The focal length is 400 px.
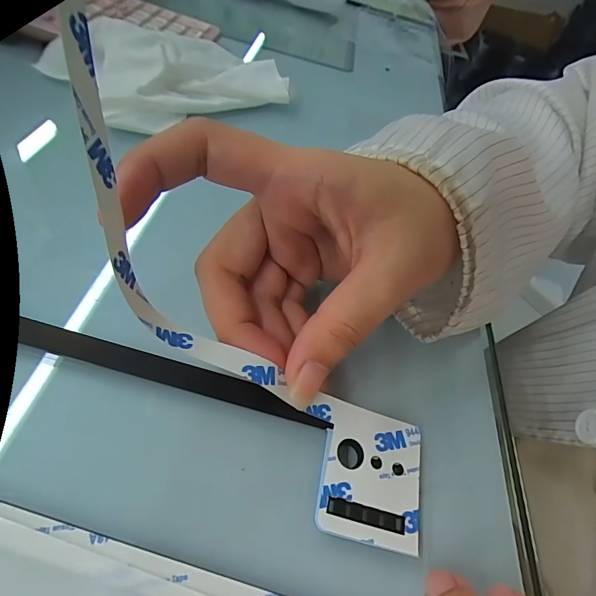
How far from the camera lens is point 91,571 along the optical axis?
4.49 inches

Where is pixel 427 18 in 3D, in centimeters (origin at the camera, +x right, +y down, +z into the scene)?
(17.1, -37.0, 53.0)

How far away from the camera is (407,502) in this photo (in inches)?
5.67

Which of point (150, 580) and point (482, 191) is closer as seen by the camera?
point (150, 580)

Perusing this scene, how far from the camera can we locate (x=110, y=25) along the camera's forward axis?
28.7cm

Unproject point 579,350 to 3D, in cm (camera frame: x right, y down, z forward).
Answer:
(15.7, 2.9, 22.3)

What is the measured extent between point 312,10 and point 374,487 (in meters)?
0.53

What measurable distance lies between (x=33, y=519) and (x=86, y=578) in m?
0.02

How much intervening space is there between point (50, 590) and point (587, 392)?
0.25 m

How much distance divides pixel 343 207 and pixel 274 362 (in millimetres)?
61

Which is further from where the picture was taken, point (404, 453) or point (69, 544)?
point (404, 453)

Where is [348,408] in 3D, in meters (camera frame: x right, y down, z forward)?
(0.020, 0.043, 0.156)

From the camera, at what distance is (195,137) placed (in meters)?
0.13

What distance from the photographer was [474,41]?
1.67 metres

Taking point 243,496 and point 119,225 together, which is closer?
point 119,225

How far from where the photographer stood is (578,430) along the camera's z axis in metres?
0.21

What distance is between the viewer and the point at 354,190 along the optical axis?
14.1 centimetres

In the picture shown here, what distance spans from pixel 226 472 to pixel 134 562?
1.53 inches

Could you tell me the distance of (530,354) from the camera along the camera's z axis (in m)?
0.26

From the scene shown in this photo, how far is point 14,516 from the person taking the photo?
118 millimetres

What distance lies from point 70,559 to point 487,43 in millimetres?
2161
